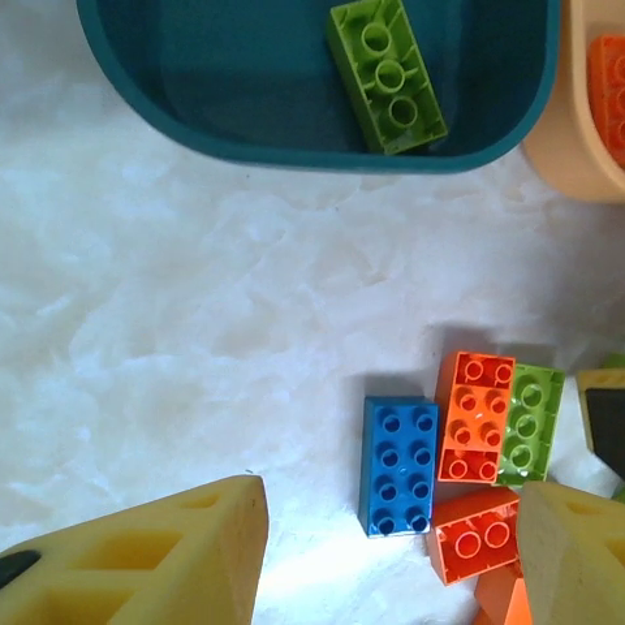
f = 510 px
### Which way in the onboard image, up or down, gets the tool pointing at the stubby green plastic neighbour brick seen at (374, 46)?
up

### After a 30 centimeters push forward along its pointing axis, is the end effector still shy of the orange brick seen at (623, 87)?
No

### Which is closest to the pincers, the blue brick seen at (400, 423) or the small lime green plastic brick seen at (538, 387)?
blue brick

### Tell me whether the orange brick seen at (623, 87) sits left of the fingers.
No

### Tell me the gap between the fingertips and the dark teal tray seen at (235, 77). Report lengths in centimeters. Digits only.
20.3

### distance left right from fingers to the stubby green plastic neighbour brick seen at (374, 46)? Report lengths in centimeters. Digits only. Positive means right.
-0.9

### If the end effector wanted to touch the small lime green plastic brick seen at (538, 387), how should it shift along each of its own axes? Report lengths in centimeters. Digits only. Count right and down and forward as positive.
[7.5, 7.7, 15.3]

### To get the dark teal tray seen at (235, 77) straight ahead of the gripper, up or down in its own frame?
up

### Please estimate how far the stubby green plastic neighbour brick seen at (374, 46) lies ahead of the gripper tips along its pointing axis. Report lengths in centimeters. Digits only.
18.6

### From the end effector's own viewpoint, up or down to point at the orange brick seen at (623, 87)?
up

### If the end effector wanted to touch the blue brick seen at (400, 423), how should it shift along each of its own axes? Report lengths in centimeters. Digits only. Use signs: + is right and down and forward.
[0.3, 7.5, 12.0]

